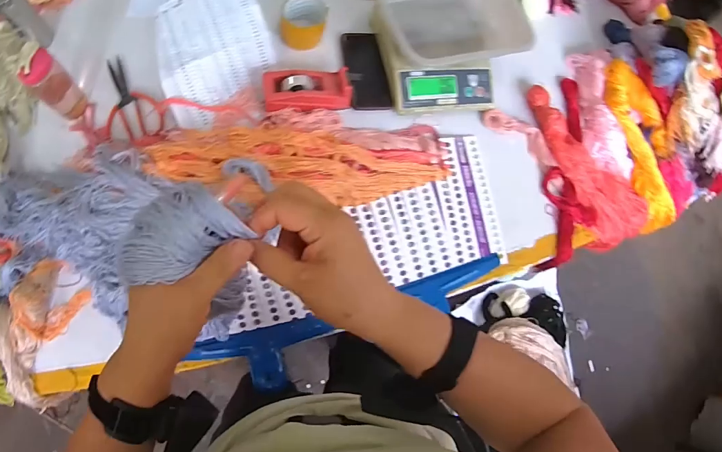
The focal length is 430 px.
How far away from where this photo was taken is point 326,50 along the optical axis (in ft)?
2.43

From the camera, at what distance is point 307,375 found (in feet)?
3.97

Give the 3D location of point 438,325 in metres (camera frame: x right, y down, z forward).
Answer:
(0.060, 0.075, 0.316)

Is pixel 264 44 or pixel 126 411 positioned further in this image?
pixel 264 44

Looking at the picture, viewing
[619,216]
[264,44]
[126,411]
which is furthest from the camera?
[619,216]

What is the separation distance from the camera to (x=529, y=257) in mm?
744

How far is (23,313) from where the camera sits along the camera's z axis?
1.675 feet

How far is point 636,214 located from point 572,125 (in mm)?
239

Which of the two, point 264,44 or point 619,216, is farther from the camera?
point 619,216

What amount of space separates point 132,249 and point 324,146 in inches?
17.78

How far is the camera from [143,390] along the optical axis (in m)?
0.27

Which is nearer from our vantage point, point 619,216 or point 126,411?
point 126,411

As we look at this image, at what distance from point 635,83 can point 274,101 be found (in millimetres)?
777

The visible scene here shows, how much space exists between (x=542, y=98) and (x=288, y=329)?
649mm

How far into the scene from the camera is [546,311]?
1294 mm

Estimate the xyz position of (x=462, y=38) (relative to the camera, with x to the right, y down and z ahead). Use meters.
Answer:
(0.189, -0.328, 0.694)

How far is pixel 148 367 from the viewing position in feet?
0.88

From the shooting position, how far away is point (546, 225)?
0.76 metres

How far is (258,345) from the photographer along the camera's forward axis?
63.0 cm

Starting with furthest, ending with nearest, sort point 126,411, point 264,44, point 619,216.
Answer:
point 619,216, point 264,44, point 126,411

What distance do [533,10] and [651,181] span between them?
47.2 centimetres

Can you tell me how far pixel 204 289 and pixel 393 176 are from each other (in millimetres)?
473

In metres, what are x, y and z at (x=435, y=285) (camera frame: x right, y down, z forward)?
(0.126, 0.099, 0.703)
